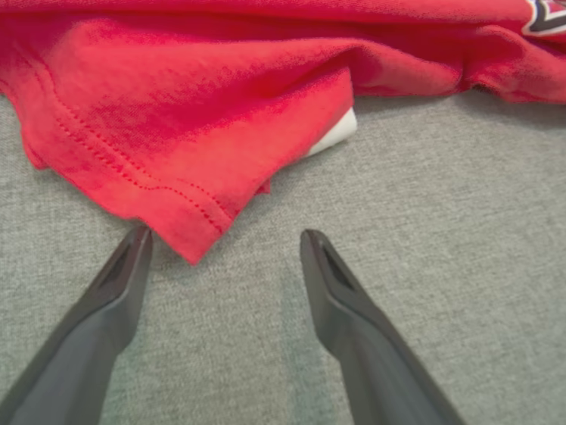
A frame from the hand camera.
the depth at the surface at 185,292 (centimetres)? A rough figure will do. Roughly 11 cm
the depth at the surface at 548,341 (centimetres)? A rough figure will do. Roughly 14 cm
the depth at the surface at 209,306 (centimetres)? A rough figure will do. Roughly 11 cm
